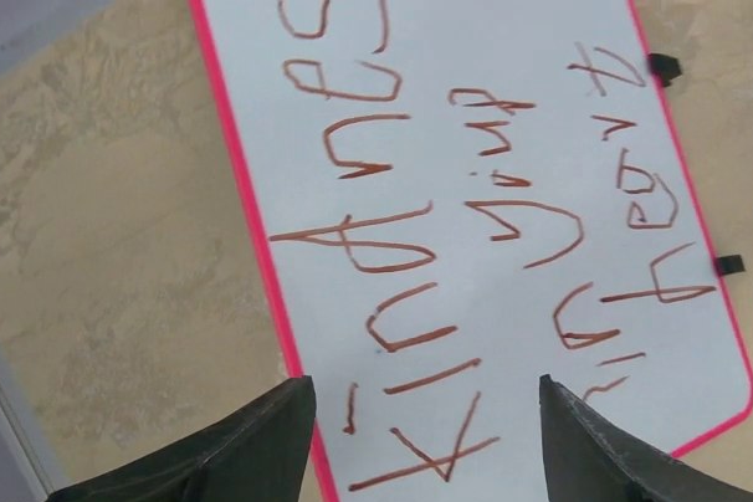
Operator: Fingertips to the board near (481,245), what's the distance? Give it in inches. Answer in JSON.
Robot: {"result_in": 5.9}
